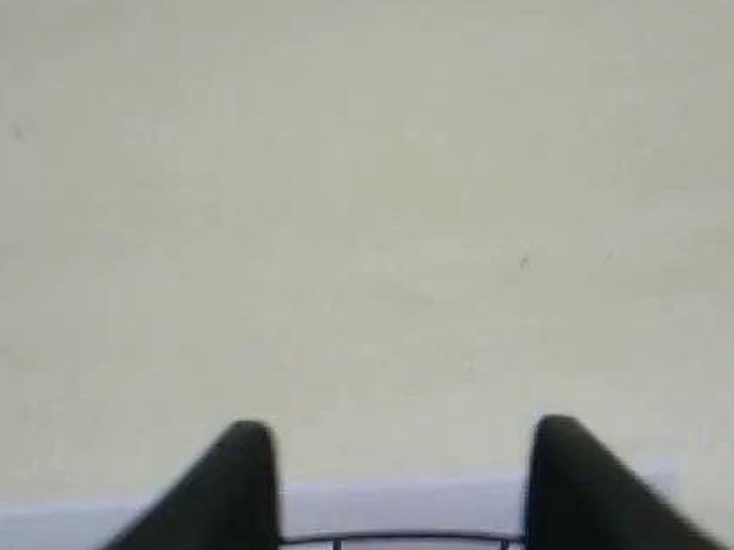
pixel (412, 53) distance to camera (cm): 29.9
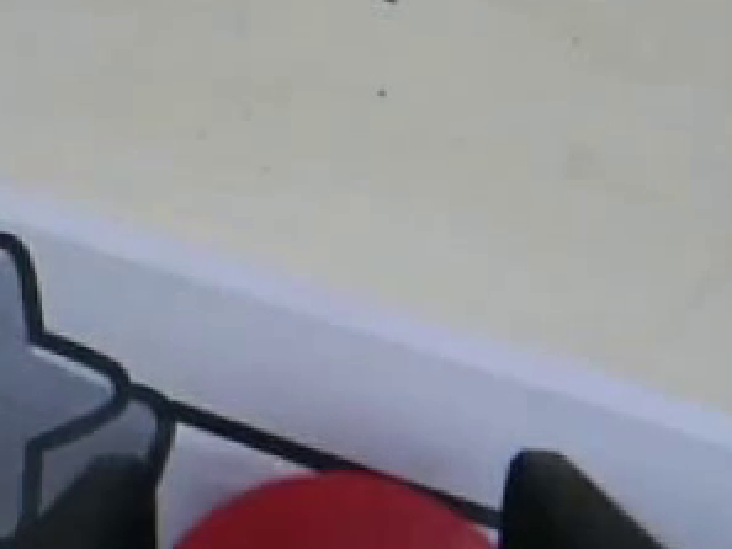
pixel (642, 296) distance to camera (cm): 15.8
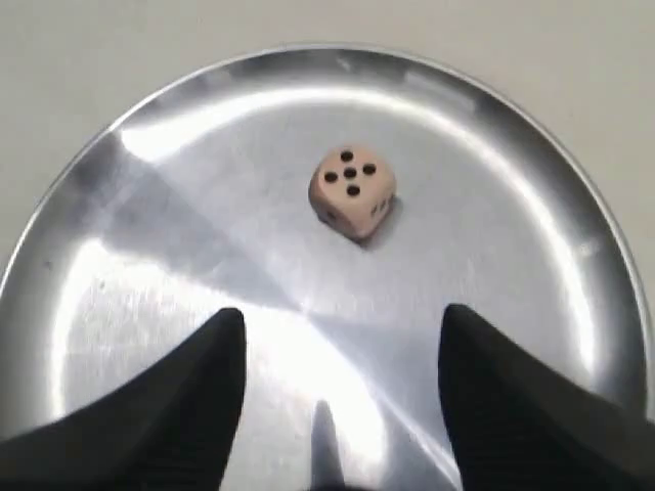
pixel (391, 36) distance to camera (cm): 27.8
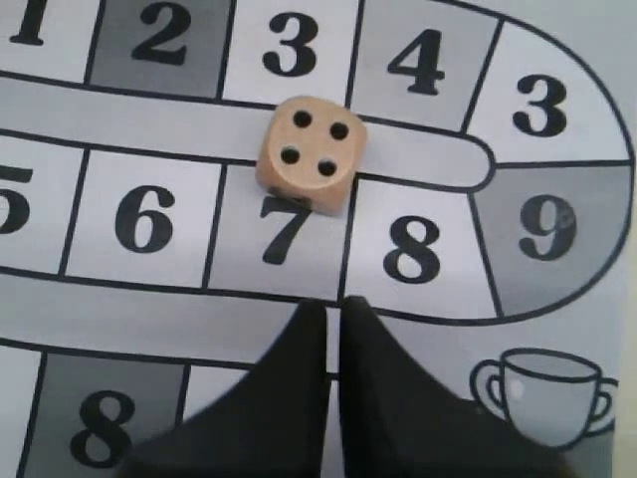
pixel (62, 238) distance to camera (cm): 16.5
